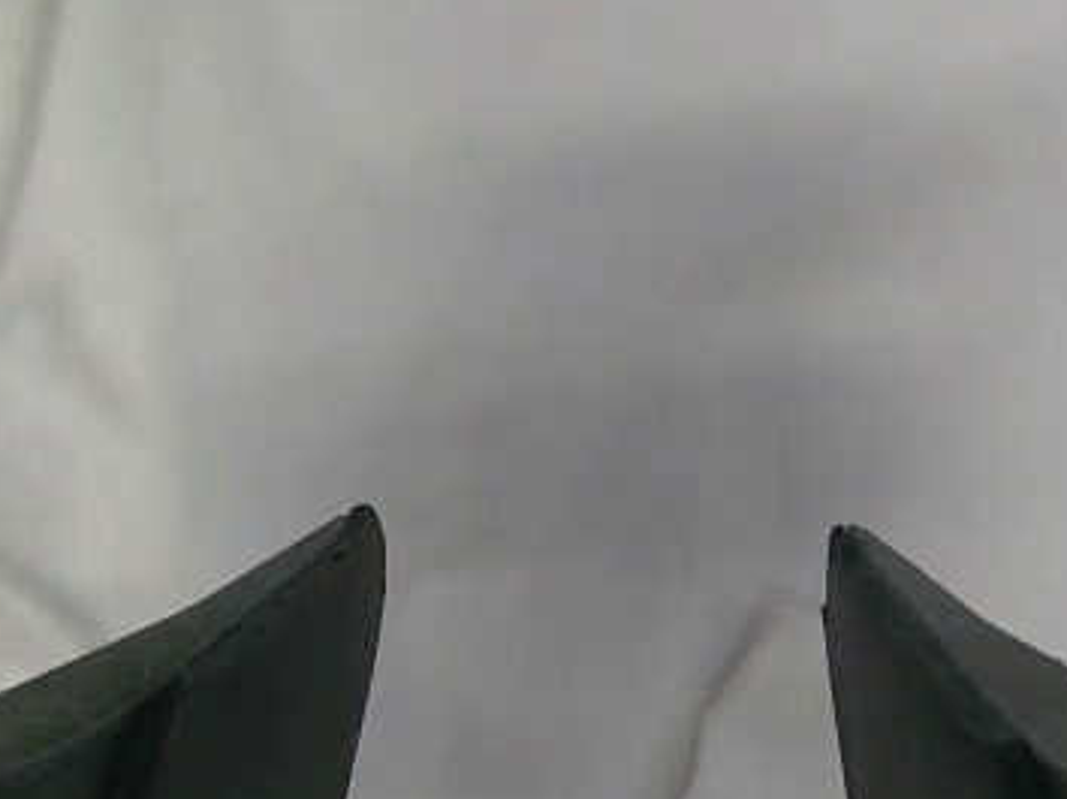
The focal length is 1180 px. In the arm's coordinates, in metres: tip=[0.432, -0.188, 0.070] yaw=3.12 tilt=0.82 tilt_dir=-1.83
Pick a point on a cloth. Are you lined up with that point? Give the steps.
Cloth: at (501, 122)
Spot straight below the gripper: (532, 482)
Offset right in the image ≈ -0.005 m
Offset up in the image ≈ 0.061 m
Image right, in the arm's axes = (cos(yaw), sin(yaw)) = (cos(3.12), sin(3.12)) = (-1.000, 0.022)
Image up, in the arm's axes = (-sin(yaw), cos(yaw)) = (-0.022, -1.000)
Move = offset right * image right + offset up * image up = -0.005 * (-1.000, 0.022) + 0.061 * (-0.022, -1.000) = (0.004, -0.061) m
Goal = tip + move = (0.432, -0.188) + (0.004, -0.061) = (0.436, -0.249) m
Length of the move = sqrt(0.004^2 + (-0.061)^2) = 0.061 m
Lined up (within 0.02 m)? 0.061 >= 0.02, so no
